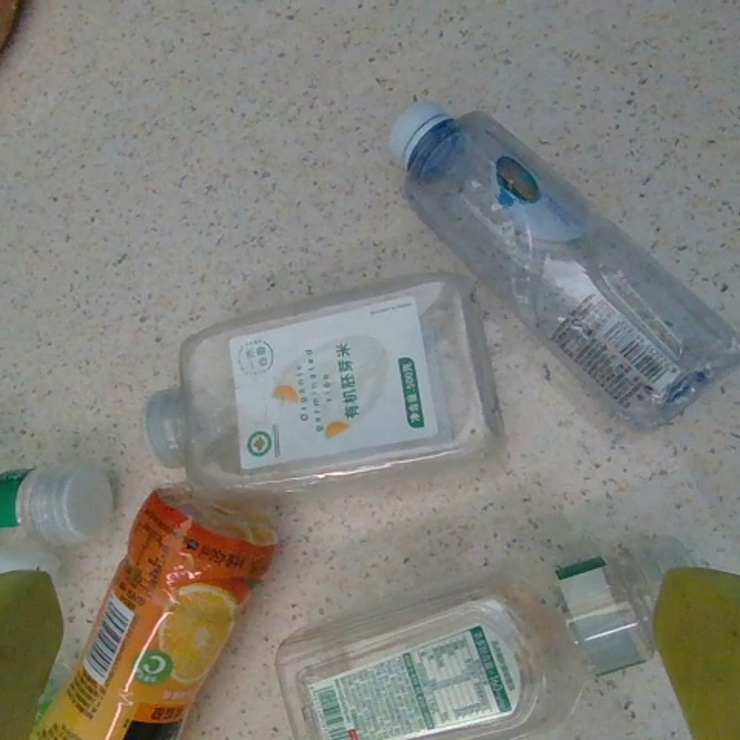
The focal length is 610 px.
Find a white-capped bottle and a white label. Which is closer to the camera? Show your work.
White-capped bottle: pixel (643, 343), depth ≈ 22.5 cm
White label: pixel (335, 384), depth ≈ 25.7 cm
Comparison: 22.5 < 25.7
Closer to the camera: white-capped bottle
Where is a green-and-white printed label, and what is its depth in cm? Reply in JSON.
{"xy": [458, 679], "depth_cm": 21.3}
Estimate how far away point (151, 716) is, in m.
0.25
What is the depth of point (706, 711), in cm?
8.2
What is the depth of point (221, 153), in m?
0.36
